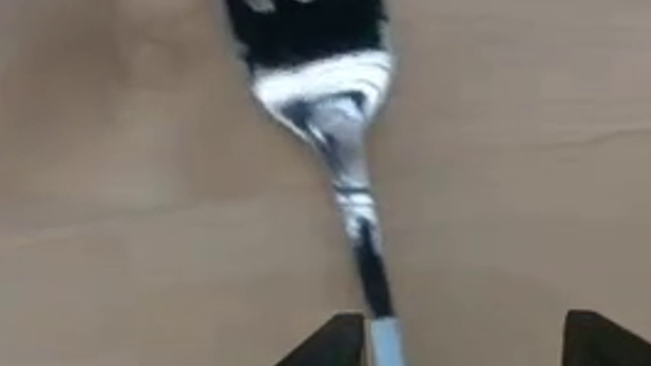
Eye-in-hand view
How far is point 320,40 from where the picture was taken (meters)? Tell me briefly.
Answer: 0.134 metres.
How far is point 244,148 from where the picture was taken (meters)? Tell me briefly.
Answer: 0.140 metres.
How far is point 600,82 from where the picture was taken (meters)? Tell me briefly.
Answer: 0.137 metres.
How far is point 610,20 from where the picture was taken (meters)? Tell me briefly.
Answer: 0.137 metres.
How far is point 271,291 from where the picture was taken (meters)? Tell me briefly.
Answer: 0.141 metres.
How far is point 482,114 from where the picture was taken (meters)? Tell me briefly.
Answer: 0.138 metres.
